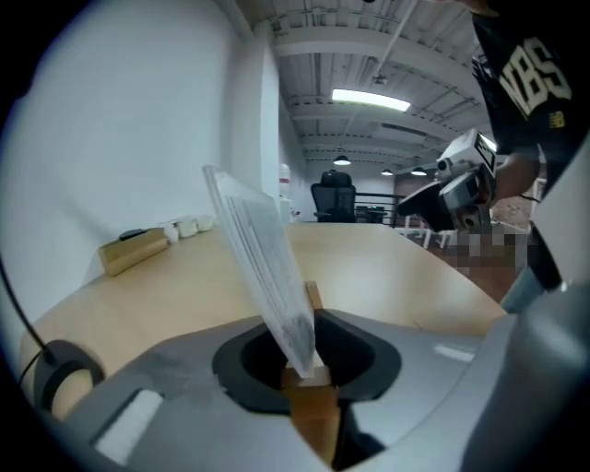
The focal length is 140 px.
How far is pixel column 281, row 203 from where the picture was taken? 1.72 m.
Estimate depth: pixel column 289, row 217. 1.77 m.
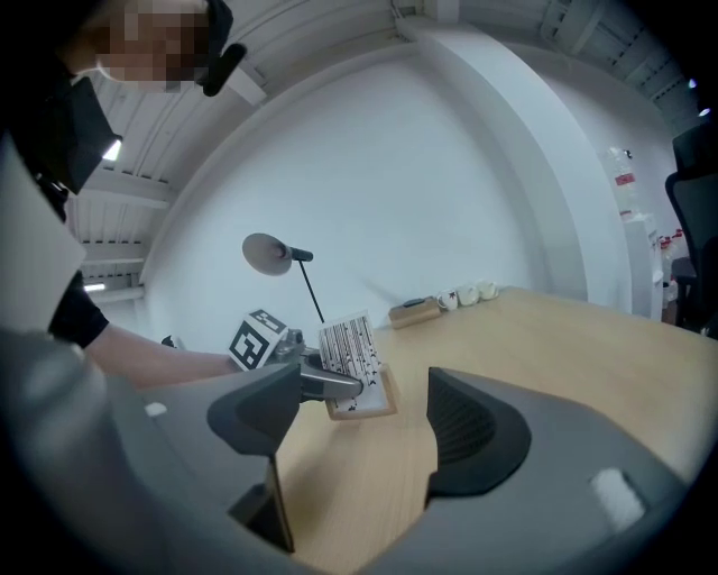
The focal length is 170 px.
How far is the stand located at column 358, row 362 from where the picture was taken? 0.22 m.
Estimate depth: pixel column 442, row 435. 0.07 m.
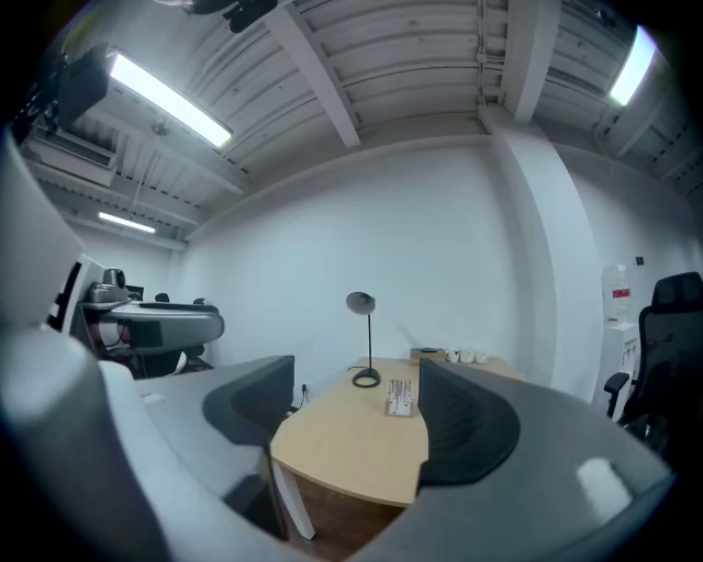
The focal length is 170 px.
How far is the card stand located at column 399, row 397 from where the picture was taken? 0.51 m.
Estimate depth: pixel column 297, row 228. 1.66 m.
